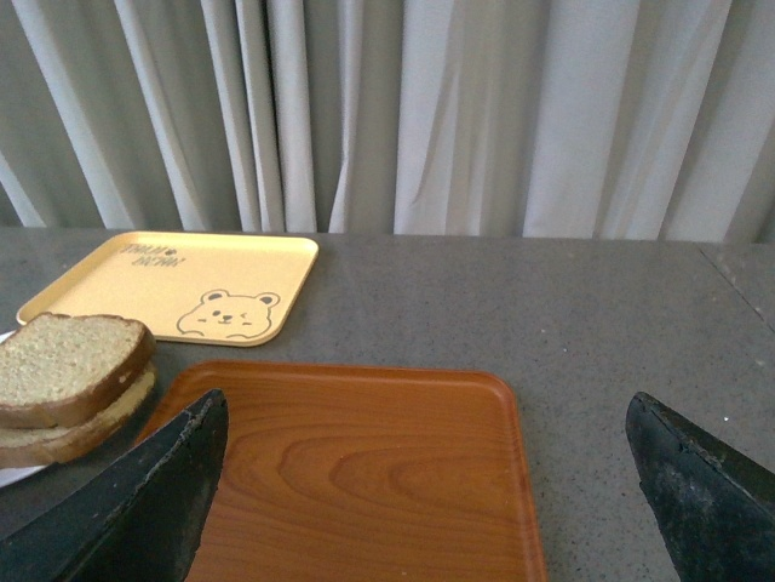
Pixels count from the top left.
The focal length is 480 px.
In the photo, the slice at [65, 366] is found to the left of the gripper.
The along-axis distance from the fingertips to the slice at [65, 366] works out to 8.3 inches.
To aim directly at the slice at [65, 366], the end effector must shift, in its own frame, down.
